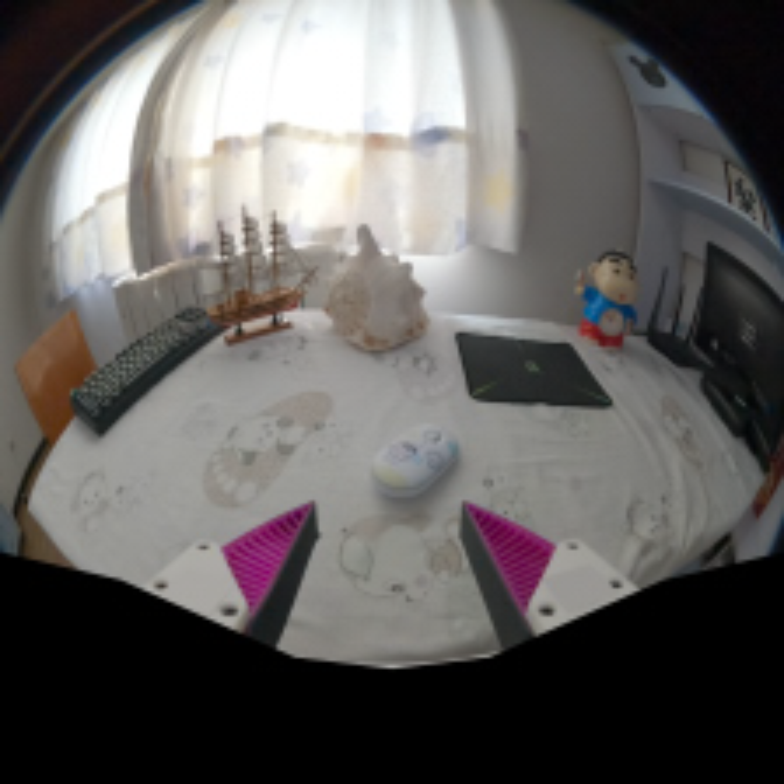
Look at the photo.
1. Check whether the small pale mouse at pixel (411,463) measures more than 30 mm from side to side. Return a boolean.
true
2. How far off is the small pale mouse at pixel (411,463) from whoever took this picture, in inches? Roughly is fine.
11 in
